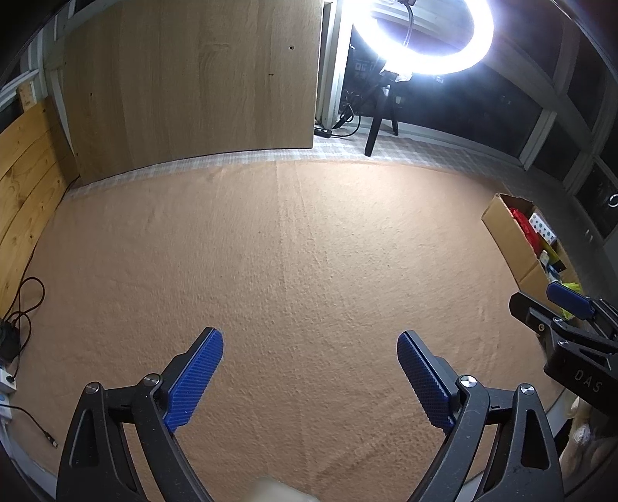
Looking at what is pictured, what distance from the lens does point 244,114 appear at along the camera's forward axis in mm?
365

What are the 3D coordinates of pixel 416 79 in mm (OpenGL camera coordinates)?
(283, 488, -444)

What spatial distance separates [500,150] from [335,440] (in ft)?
3.435

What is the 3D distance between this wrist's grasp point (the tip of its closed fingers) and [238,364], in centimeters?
11.6

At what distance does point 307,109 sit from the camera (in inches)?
14.91

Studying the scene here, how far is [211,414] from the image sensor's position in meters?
0.172

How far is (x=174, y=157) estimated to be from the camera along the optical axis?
38.8cm

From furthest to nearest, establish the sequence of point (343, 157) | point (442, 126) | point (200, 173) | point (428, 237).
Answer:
point (442, 126) > point (343, 157) > point (200, 173) > point (428, 237)

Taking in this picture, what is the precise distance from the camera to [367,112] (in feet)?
1.714

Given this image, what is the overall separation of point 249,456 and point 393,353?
0.566 ft

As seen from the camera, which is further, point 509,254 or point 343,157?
point 343,157

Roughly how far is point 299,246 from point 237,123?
0.926 ft

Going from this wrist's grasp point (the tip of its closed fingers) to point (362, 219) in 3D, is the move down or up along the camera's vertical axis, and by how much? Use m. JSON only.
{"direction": "up", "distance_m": 0.096}

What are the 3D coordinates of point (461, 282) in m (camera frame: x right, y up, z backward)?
(0.207, -0.026, -0.280)

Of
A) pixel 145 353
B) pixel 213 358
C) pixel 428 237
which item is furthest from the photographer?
pixel 428 237

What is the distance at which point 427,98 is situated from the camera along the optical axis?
491mm

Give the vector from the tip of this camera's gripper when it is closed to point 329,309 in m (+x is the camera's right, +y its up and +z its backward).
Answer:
(0.020, -0.013, -0.115)

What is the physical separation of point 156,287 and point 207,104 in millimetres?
330

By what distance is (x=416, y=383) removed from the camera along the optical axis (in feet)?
0.267

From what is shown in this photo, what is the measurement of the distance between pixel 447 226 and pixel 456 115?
0.501 meters

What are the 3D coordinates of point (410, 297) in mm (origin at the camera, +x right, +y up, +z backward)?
(117, -40, -260)

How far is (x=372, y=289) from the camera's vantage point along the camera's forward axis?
0.864ft

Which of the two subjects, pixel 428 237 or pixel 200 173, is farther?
pixel 200 173

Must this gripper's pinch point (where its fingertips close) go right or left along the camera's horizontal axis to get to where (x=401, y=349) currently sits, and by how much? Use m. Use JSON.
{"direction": "right", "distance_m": 0.043}

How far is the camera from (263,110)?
367 mm

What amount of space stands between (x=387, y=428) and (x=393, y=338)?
3.73 inches

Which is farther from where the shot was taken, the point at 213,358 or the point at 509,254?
the point at 509,254
